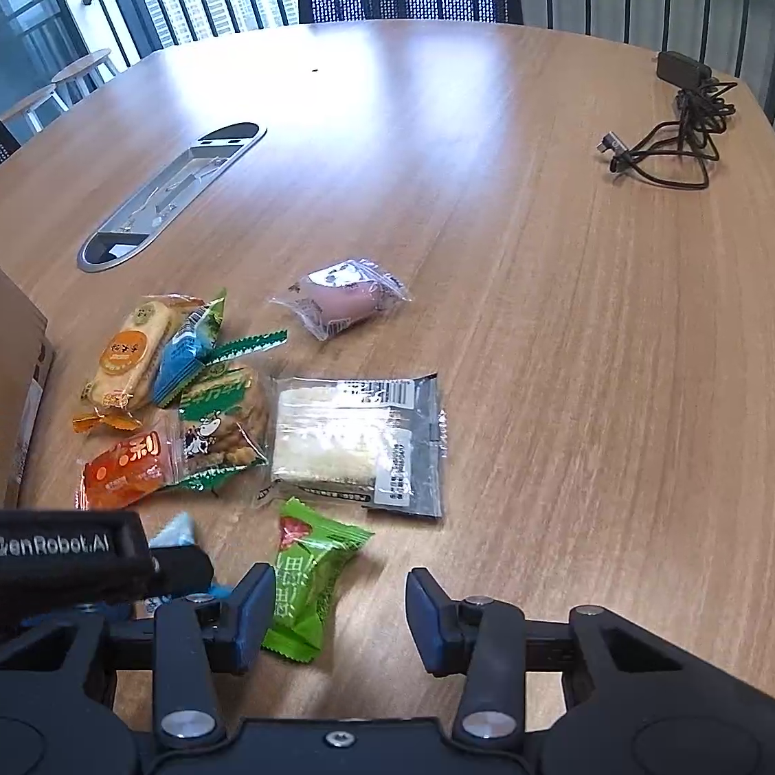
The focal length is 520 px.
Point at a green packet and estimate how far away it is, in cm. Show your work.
Location: (316, 544)
Edges: (269, 649), (328, 517)
Apparent size = sqrt((328 - 269)^2 + (649 - 517)^2) = 145 px
Real size ≈ 5.9 cm
Depth = focal length * real size / apparent size = 520 * 5.9 / 145 = 21.2 cm
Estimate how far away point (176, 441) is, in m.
0.24
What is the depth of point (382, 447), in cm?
22.1
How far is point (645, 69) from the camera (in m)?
0.44
